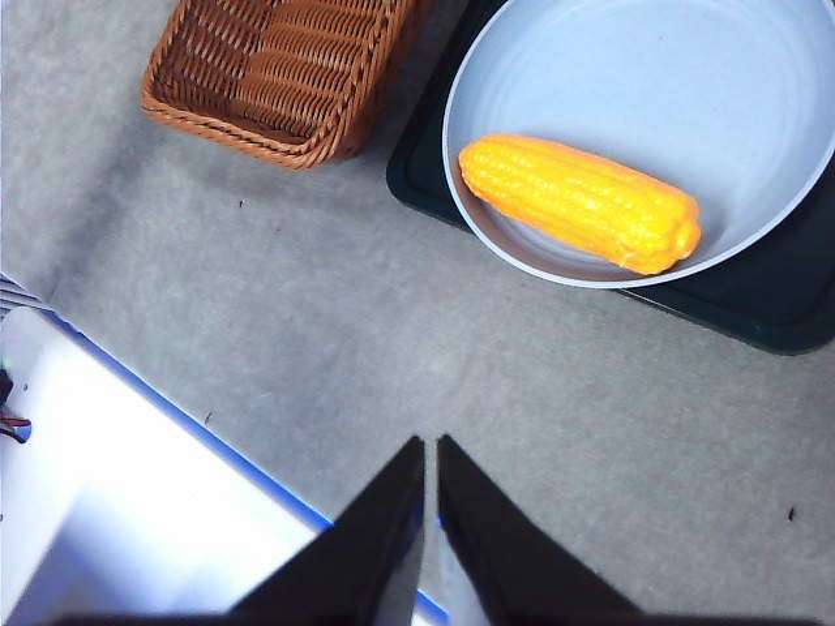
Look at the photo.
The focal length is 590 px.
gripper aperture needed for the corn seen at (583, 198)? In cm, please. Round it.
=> Maybe 4 centimetres.
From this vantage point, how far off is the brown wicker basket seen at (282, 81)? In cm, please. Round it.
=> About 44 centimetres from the camera.
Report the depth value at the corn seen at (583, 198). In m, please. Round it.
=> Roughly 0.28 metres from the viewpoint.
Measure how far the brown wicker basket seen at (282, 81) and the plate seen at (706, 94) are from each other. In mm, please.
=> The distance is about 293 millimetres.
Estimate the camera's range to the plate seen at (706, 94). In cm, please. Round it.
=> Roughly 31 centimetres from the viewpoint.
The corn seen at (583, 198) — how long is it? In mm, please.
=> It's 130 millimetres long.
